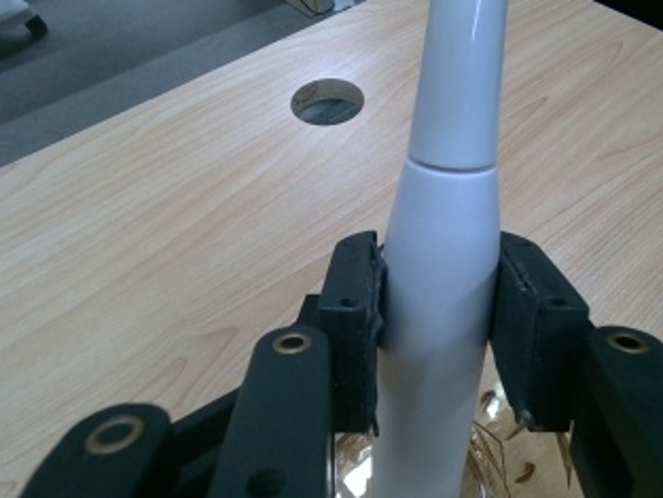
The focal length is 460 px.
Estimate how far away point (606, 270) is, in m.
0.234
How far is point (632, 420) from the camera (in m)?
0.056
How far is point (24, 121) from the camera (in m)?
1.202
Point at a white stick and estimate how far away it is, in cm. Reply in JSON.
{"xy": [443, 238], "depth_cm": 8.7}
